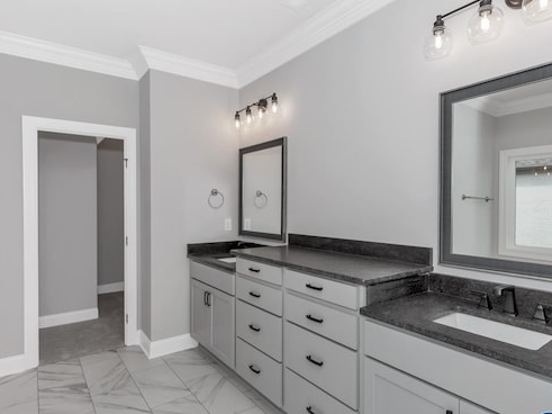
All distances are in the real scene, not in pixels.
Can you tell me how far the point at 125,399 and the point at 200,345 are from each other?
3.00 ft

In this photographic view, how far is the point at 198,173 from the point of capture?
3583 mm

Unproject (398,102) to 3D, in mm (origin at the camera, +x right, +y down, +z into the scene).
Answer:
(736, -622, 2189)

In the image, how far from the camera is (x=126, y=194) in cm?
359

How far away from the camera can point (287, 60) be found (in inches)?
123

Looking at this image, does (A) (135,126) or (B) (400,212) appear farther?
(A) (135,126)

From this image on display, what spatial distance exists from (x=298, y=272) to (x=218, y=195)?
6.00ft

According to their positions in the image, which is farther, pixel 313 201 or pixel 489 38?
pixel 313 201

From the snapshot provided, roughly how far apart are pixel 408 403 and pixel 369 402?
230 millimetres

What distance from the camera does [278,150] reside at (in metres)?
3.24

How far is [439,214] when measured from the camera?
1966 mm

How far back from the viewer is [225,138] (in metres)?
3.75

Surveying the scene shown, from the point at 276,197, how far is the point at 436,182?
157 cm

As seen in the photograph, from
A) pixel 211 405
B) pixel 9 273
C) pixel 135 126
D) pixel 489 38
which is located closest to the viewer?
pixel 489 38

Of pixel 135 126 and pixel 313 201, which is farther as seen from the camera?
pixel 135 126

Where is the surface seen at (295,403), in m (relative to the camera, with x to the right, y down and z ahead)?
(0.11, 1.13, 2.10)

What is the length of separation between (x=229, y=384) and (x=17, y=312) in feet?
6.09

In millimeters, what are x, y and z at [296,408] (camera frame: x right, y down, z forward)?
(118, 1161, 2095)

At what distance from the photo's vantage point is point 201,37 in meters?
3.03

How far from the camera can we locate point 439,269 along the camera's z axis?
1971 millimetres

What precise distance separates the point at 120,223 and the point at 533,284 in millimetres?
5444

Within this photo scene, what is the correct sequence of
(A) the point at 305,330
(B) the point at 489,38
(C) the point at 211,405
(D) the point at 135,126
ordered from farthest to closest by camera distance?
(D) the point at 135,126 → (C) the point at 211,405 → (A) the point at 305,330 → (B) the point at 489,38

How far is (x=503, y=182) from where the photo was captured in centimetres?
174
